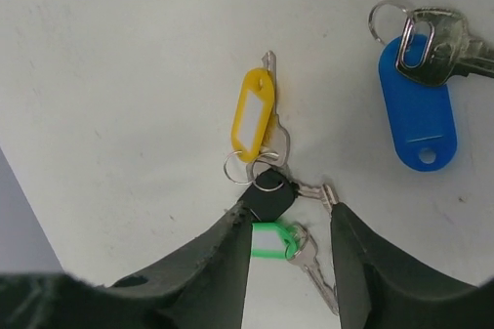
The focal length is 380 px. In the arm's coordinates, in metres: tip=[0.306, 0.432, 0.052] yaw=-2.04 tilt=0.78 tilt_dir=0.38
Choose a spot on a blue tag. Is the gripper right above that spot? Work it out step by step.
Blue tag: at (418, 108)
Going straight down, the gripper lands at: (332, 185)
Offset right in the picture: about 0.036 m
Offset up in the picture: about 0.042 m
Picture right, in the arm's axes = (cos(yaw), sin(yaw)) = (cos(-2.04), sin(-2.04)) = (-0.452, -0.892)
Picture up, in the arm's axes = (-sin(yaw), cos(yaw)) = (0.892, -0.452)
Move = offset right * picture right + offset up * picture up = 0.036 * (-0.452, -0.892) + 0.042 * (0.892, -0.452) = (0.021, -0.051) m
New position = tip + move = (0.306, 0.432) + (0.021, -0.051) = (0.327, 0.381) m
Distance to move = sqrt(0.021^2 + (-0.051)^2) = 0.055 m
Lined up (within 0.02 m)? 0.055 >= 0.02, so no
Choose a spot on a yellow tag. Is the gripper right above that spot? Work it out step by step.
Yellow tag: at (256, 103)
Going straight down, the gripper lands at: (332, 185)
Offset right in the picture: about -0.039 m
Offset up in the picture: about 0.033 m
Picture right, in the arm's axes = (cos(yaw), sin(yaw)) = (cos(-2.04), sin(-2.04)) = (-0.452, -0.892)
Picture up, in the arm's axes = (-sin(yaw), cos(yaw)) = (0.892, -0.452)
Move = offset right * picture right + offset up * picture up = -0.039 * (-0.452, -0.892) + 0.033 * (0.892, -0.452) = (0.047, 0.020) m
New position = tip + move = (0.306, 0.432) + (0.047, 0.020) = (0.353, 0.452) m
Distance to move = sqrt(0.047^2 + 0.020^2) = 0.051 m
Lined up (within 0.02 m)? 0.051 >= 0.02, so no
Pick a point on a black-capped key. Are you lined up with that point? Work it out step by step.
Black-capped key: at (267, 206)
Going straight down, the gripper lands at: (332, 185)
Offset right in the picture: about -0.035 m
Offset up in the picture: about -0.020 m
Picture right, in the arm's axes = (cos(yaw), sin(yaw)) = (cos(-2.04), sin(-2.04)) = (-0.452, -0.892)
Picture up, in the arm's axes = (-sin(yaw), cos(yaw)) = (0.892, -0.452)
Move = offset right * picture right + offset up * picture up = -0.035 * (-0.452, -0.892) + (-0.020) * (0.892, -0.452) = (-0.002, 0.040) m
New position = tip + move = (0.306, 0.432) + (-0.002, 0.040) = (0.304, 0.472) m
Distance to move = sqrt((-0.002)^2 + 0.040^2) = 0.040 m
Lined up (within 0.02 m)? 0.040 >= 0.02, so no
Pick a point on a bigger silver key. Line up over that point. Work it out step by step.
Bigger silver key: at (453, 53)
Going straight down, the gripper lands at: (332, 185)
Offset right in the picture: about 0.045 m
Offset up in the picture: about 0.061 m
Picture right, in the arm's axes = (cos(yaw), sin(yaw)) = (cos(-2.04), sin(-2.04)) = (-0.452, -0.892)
Picture up, in the arm's axes = (-sin(yaw), cos(yaw)) = (0.892, -0.452)
Move = offset right * picture right + offset up * picture up = 0.045 * (-0.452, -0.892) + 0.061 * (0.892, -0.452) = (0.034, -0.068) m
New position = tip + move = (0.306, 0.432) + (0.034, -0.068) = (0.340, 0.364) m
Distance to move = sqrt(0.034^2 + (-0.068)^2) = 0.076 m
Lined up before moving (within 0.02 m)? 0.076 >= 0.02, so no
